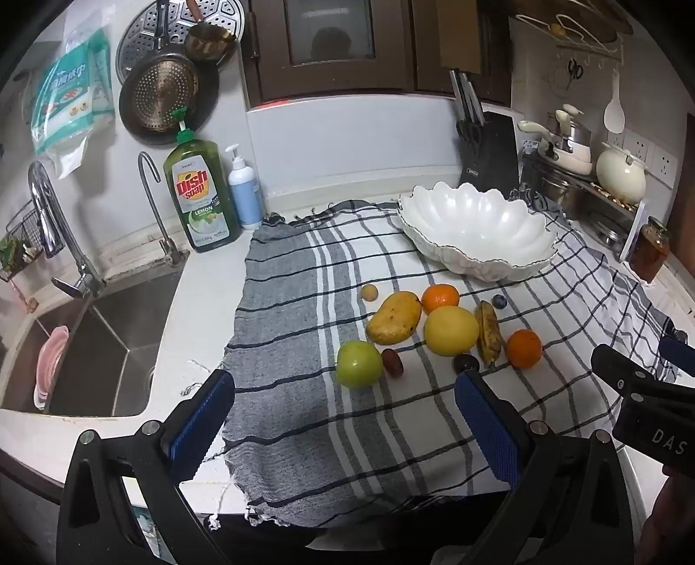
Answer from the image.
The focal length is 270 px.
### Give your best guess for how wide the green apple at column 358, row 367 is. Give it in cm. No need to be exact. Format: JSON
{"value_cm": 4}

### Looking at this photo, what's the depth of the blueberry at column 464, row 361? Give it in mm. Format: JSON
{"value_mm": 252}

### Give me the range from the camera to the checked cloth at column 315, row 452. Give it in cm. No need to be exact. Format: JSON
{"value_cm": 22}

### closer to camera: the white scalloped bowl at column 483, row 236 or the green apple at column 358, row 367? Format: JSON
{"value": "green apple"}

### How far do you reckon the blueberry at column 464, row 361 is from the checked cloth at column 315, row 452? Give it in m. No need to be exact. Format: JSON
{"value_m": 0.17}

